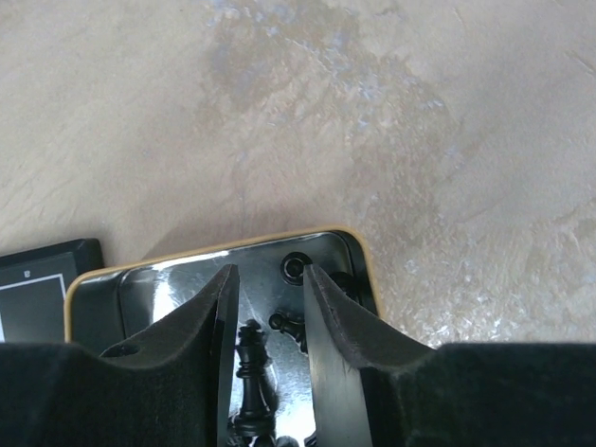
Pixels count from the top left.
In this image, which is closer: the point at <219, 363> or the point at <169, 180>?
The point at <219, 363> is closest.
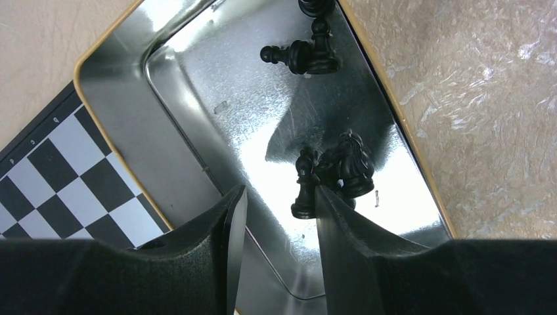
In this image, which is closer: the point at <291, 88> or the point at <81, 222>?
The point at <291, 88> is closest.
